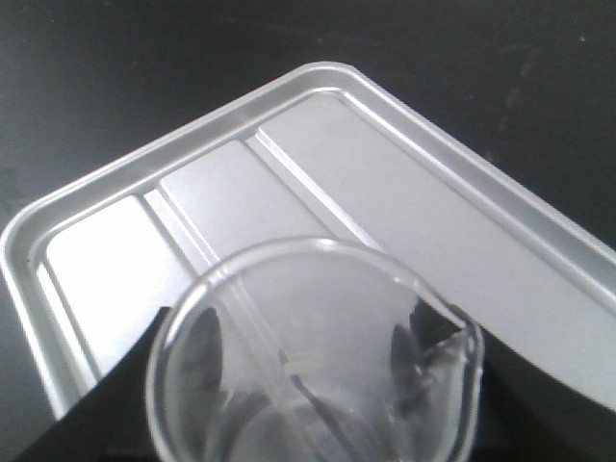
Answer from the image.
Between the silver tray near (404, 184) and the spot at (188, 27), the one lying at greater depth is the spot at (188, 27).
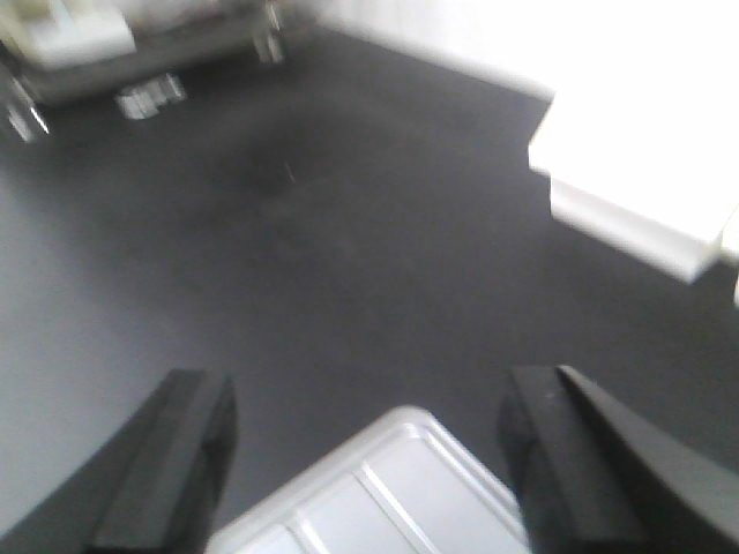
Between the spot at (102, 208) and the tray near (393, 496), the one lying at greater depth is the spot at (102, 208).
